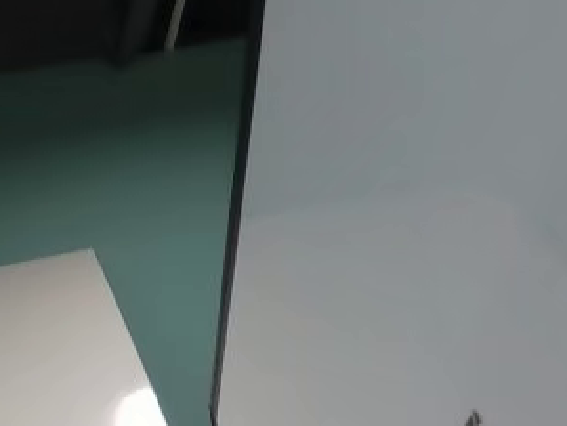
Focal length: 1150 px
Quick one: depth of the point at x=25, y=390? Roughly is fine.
Roughly 164 centimeters from the viewpoint.
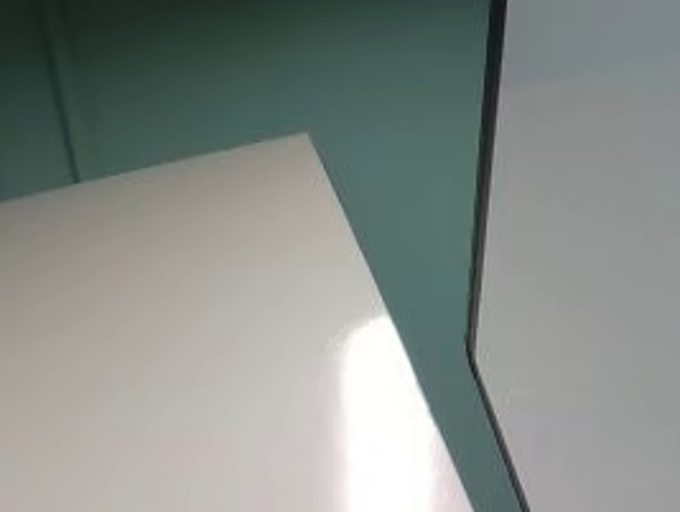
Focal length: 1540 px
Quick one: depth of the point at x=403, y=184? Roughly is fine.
Roughly 191 centimeters from the viewpoint.
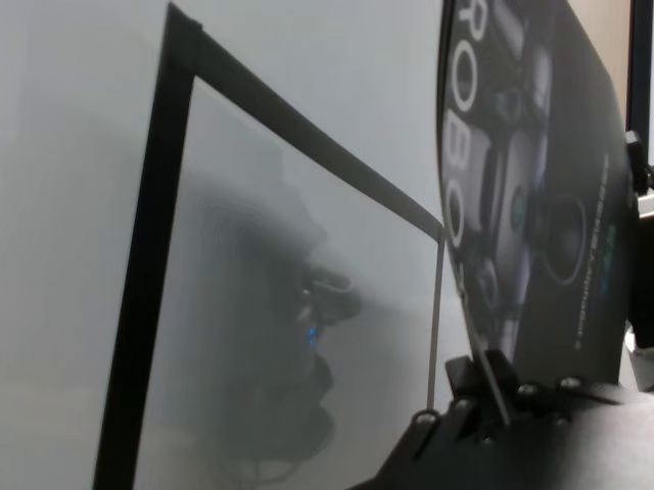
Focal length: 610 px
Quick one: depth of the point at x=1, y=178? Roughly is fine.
Roughly 17 centimeters from the viewpoint.
